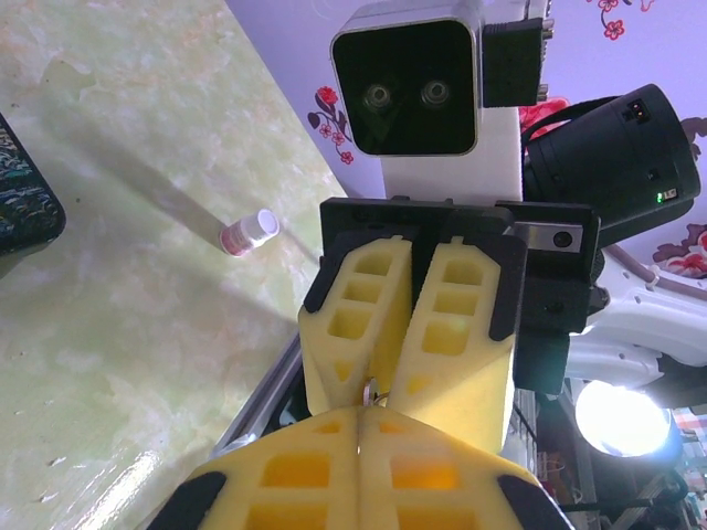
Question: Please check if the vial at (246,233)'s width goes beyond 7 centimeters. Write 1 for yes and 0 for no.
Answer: 0

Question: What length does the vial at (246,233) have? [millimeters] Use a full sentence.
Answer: Measured along its longest side, the vial at (246,233) is about 58 millimeters.

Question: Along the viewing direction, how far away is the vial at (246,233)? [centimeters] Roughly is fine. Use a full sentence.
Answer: The depth of the vial at (246,233) is 38 centimeters.

